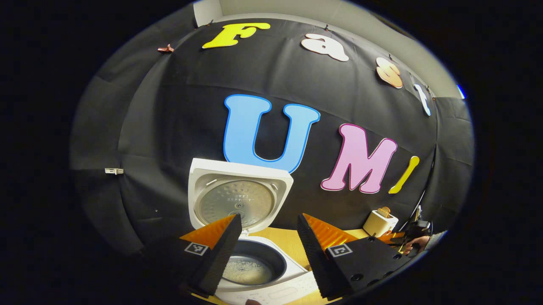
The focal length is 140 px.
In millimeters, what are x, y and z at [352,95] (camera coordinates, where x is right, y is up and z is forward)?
(326, 279, 424)

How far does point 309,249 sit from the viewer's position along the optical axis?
8.3cm

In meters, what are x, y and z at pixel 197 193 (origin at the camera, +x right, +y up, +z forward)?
(-0.156, -0.090, 0.245)

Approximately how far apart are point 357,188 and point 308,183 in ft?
0.842

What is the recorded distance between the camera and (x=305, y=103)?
17.17 inches

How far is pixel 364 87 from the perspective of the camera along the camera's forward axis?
0.416m

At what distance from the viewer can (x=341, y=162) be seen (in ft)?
1.531

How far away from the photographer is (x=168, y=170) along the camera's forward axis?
0.475m

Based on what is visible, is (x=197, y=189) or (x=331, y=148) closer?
(x=197, y=189)

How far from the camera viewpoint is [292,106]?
0.437 m

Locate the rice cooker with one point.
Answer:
(254, 267)

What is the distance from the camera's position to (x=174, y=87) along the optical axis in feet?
1.328

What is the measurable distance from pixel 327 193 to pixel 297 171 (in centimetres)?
18.6

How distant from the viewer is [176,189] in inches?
19.49

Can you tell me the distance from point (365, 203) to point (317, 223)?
638mm

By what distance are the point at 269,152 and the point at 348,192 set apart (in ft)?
1.345

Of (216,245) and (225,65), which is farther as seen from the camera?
(225,65)
